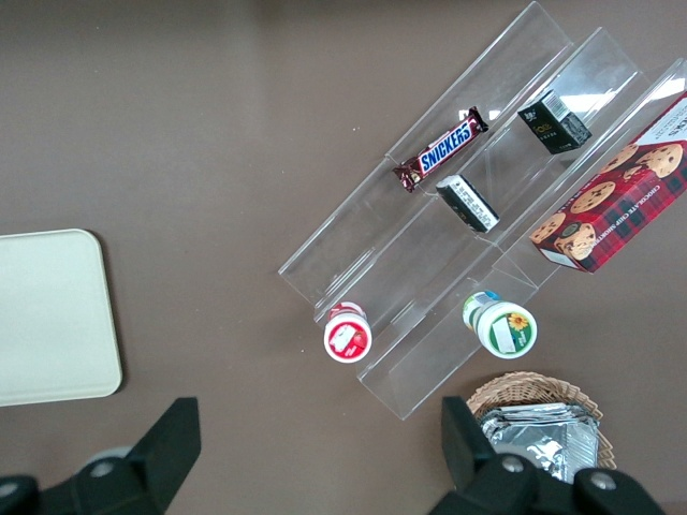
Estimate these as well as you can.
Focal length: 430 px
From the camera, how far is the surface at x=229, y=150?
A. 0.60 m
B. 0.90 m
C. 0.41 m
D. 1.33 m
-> A
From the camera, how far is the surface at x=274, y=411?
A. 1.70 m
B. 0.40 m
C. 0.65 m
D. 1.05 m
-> C
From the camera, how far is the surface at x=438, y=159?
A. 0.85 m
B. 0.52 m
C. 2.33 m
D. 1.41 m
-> B
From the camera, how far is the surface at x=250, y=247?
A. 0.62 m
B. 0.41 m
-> A
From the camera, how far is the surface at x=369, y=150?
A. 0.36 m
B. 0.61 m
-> B
